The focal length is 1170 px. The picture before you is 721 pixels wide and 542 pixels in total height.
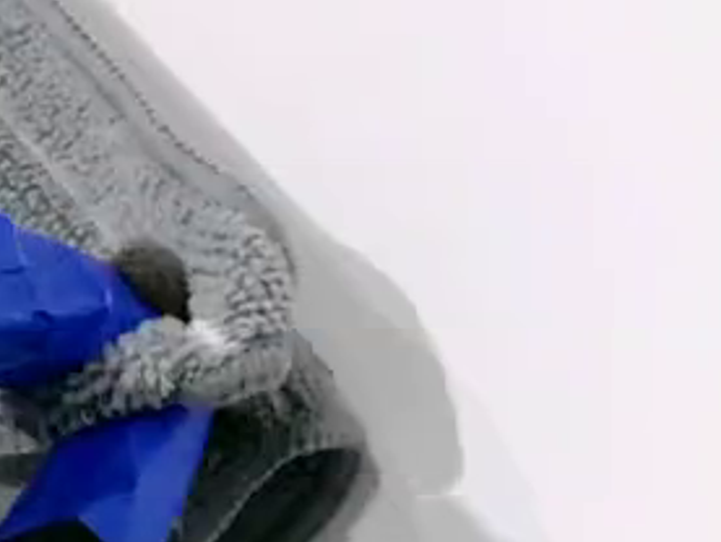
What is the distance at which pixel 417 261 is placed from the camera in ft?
0.41

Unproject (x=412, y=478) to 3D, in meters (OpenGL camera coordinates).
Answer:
(0.006, -0.022, -0.128)

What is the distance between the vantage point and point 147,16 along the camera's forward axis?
143 millimetres

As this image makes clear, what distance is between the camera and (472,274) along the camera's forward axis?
0.12m

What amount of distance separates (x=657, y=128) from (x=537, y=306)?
0.02 m

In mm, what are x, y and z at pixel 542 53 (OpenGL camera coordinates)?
(18, 22, -118)

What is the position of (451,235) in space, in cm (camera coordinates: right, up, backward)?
(1.0, 0.4, -12.4)

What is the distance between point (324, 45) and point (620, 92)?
0.03m

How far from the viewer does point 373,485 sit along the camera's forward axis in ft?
0.43

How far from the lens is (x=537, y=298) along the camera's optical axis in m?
0.12

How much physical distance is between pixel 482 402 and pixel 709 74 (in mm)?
40

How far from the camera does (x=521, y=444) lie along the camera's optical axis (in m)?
0.12

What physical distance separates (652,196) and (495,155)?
0.02 m

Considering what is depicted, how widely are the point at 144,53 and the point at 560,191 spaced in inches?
2.24

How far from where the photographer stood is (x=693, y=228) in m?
0.11

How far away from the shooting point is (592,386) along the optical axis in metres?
0.12

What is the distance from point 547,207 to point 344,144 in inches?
0.96

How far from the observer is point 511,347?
122 mm
